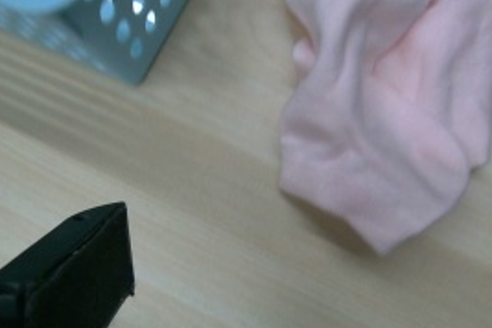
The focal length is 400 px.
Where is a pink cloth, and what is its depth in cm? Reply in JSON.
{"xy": [387, 115], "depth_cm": 20.0}
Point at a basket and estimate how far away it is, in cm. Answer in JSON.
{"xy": [100, 17], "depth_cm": 15.7}
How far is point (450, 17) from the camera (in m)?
0.205
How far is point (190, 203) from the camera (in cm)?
20.1
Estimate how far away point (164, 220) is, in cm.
20.0
